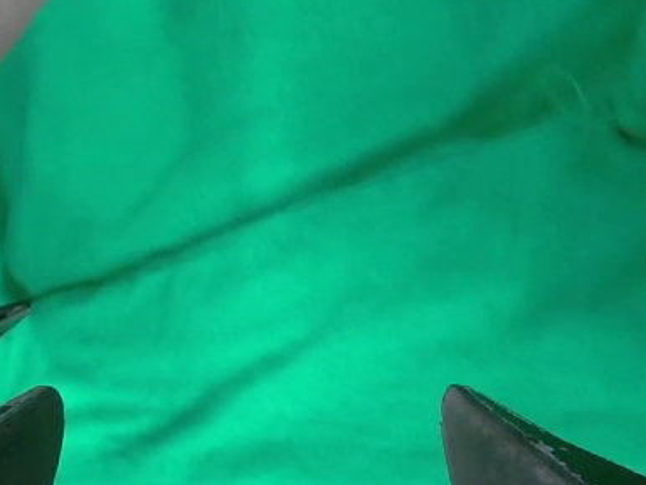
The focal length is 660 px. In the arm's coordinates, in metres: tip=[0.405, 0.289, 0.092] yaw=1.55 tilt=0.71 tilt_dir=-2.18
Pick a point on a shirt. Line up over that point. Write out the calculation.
Shirt: at (402, 236)
Going straight down, the gripper lands at: (382, 290)
Offset right in the picture ≈ 0.004 m
Offset up in the picture ≈ 0.018 m
Picture right, in the arm's axes = (cos(yaw), sin(yaw)) = (cos(1.55), sin(1.55)) = (0.021, 1.000)
Picture up, in the arm's axes = (-sin(yaw), cos(yaw)) = (-1.000, 0.021)
Move = offset right × picture right + offset up × picture up = 0.004 × (0.021, 1.000) + 0.018 × (-1.000, 0.021) = (-0.018, 0.004) m
New position = tip + move = (0.405, 0.289) + (-0.018, 0.004) = (0.387, 0.293) m
Length of the move = √((-0.018)² + 0.004²) = 0.018 m
Lined up to begin with (within 0.02 m)? 0.018 < 0.02, so yes
